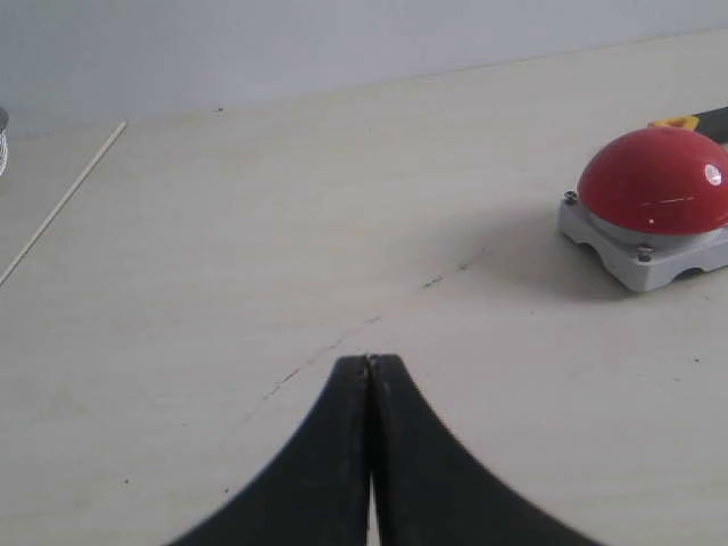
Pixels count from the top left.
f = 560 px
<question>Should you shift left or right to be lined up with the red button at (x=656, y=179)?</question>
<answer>right</answer>
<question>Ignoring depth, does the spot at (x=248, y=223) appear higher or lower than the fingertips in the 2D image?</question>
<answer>higher</answer>
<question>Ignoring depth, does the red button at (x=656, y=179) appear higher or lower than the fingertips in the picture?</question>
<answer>higher</answer>
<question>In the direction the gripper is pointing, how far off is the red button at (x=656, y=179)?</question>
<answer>approx. 19.6 cm</answer>
